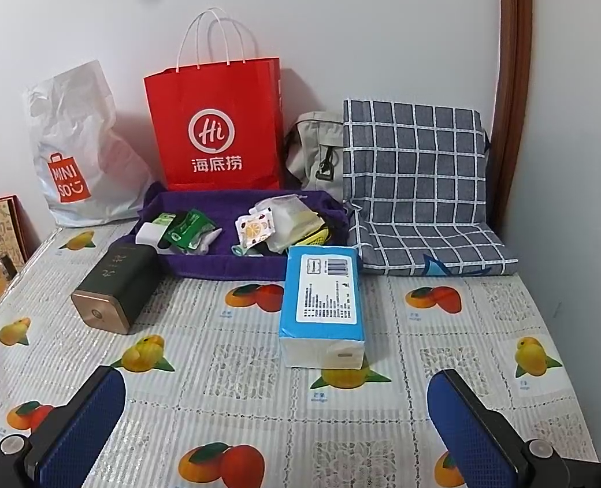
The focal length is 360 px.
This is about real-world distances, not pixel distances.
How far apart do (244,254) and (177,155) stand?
25.7cm

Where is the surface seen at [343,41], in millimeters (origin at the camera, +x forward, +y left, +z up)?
(625, -91, 405)

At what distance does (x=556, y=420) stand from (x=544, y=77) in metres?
0.608

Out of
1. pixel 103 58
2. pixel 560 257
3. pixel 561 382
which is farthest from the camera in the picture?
pixel 103 58

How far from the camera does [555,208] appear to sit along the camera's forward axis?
0.555 metres

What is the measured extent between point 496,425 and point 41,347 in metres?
0.534

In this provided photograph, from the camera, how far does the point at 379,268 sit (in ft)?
1.629

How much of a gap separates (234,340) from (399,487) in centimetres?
25.9

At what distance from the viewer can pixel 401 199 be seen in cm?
59.6

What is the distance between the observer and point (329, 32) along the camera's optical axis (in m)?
0.615

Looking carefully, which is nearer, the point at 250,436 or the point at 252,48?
the point at 250,436

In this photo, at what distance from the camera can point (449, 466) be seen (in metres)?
0.274

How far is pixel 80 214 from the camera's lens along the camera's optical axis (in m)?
0.623

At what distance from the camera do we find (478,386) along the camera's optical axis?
34.8 cm

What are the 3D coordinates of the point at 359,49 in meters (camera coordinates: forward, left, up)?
(0.635, -0.123, 0.391)

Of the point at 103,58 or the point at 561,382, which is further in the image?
the point at 103,58

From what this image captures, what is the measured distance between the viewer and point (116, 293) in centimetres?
40.0
